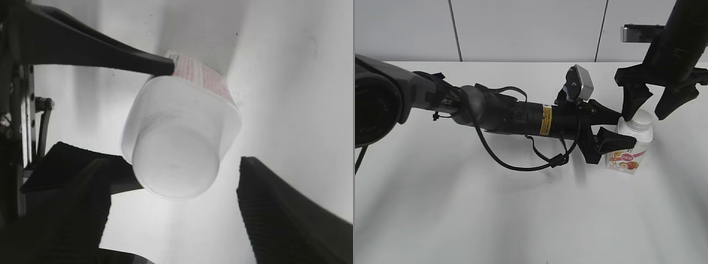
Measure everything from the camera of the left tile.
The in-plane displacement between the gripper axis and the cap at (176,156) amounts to 0 cm to the right and 1 cm up.
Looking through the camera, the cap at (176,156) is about 12 cm away.
